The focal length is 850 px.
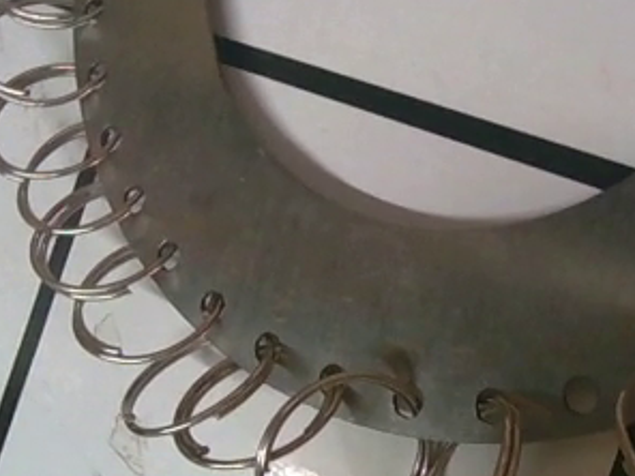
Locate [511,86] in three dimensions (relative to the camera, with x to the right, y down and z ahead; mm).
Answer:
(26, -20, 111)

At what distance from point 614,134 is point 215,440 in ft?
0.243

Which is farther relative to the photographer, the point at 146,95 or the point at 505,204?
the point at 146,95

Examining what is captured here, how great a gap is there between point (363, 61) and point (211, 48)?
2.6 centimetres

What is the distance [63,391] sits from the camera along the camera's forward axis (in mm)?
148

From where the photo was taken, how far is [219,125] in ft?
0.437

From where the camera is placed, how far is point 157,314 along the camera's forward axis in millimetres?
140

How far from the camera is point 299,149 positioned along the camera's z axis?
128 millimetres

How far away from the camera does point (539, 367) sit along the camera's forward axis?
10.4cm

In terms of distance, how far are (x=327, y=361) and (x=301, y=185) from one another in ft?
0.084

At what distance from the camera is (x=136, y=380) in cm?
14.0

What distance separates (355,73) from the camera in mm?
124

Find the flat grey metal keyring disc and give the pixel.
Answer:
(614, 266)

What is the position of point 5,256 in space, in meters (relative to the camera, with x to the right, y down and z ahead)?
(-0.054, 0.003, 0.159)

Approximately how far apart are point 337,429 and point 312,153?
0.040m

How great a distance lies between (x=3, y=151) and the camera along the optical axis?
162 millimetres

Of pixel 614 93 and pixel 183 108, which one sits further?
pixel 183 108

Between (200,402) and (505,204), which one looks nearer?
(505,204)
